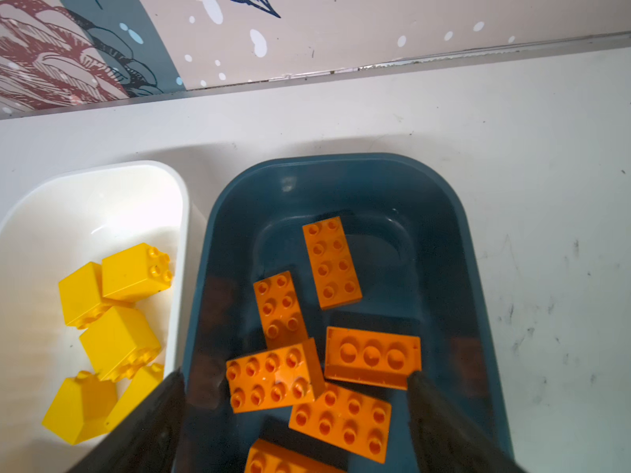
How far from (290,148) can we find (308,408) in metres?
0.217

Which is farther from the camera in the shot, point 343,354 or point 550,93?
point 550,93

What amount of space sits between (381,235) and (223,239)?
5.07 inches

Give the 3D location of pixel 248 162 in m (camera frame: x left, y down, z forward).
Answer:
(0.071, -0.073, 0.272)

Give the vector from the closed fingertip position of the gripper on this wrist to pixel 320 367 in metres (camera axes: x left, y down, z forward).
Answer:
(-0.010, 0.034, 0.088)

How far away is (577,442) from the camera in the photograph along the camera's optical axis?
180mm

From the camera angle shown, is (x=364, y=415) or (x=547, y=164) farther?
(x=547, y=164)

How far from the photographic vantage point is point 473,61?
0.984ft

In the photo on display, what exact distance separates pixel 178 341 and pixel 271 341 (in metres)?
0.068

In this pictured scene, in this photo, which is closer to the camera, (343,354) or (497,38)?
(343,354)

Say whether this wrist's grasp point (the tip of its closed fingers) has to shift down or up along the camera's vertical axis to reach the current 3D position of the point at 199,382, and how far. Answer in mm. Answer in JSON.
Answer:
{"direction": "down", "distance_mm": 34}

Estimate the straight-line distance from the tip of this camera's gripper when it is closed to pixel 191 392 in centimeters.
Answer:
9.3

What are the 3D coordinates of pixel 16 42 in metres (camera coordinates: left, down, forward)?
(0.360, -0.217, 0.287)

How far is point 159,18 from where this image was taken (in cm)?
27.6

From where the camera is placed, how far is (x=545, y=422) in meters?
0.184

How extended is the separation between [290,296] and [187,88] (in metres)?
0.309

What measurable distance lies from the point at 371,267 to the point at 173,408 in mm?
169

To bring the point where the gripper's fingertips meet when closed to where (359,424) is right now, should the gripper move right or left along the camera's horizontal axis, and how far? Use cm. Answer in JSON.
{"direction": "right", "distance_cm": 3.5}

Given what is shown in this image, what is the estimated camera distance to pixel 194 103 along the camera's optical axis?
0.310 meters

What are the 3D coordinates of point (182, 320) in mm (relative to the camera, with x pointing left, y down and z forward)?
(85, 50, 163)

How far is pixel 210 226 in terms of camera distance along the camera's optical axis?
0.175 m

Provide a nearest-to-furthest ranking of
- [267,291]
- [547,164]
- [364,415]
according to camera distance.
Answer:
[364,415] → [267,291] → [547,164]

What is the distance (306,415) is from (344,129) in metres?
0.239

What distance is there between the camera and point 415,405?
0.302 ft

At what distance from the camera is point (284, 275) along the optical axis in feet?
0.697

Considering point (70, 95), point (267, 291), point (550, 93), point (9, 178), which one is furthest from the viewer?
point (70, 95)

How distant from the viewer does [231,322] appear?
0.197 meters
